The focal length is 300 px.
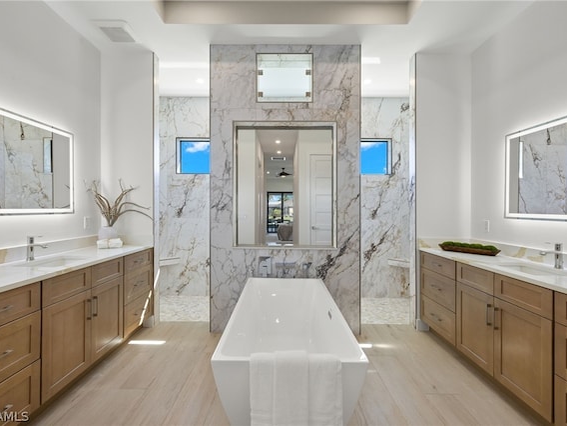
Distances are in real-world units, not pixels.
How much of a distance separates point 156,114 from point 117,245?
147 cm

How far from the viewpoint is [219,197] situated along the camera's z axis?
3.21 meters

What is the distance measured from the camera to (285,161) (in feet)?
11.2

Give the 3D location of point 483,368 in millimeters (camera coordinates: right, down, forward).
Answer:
(1475, 1145, 2273)

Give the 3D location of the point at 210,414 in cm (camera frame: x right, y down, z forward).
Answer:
(-46, 126, 189)

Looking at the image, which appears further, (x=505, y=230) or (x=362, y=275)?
(x=362, y=275)

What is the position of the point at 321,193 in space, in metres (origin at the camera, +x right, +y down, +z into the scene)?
(0.42, -0.21, 3.36)

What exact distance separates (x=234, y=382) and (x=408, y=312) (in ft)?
10.0

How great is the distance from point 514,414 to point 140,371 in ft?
8.66

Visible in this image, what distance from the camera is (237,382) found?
1434mm

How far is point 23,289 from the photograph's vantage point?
165cm

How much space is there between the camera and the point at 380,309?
3964 mm

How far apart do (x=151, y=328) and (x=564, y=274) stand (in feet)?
11.9

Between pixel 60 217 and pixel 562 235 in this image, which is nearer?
pixel 562 235

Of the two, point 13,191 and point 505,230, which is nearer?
point 13,191

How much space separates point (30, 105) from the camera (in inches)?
93.5

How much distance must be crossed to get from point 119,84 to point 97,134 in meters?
0.59

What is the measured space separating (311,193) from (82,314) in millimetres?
2349

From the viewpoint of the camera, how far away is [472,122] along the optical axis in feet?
10.9

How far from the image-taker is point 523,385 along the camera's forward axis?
1.90 meters

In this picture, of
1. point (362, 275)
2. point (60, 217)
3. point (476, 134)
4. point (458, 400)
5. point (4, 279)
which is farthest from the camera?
point (362, 275)

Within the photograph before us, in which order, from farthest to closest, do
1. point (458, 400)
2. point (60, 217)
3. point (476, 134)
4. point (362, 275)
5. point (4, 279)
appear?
point (362, 275)
point (476, 134)
point (60, 217)
point (458, 400)
point (4, 279)

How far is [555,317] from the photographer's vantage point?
66.5 inches
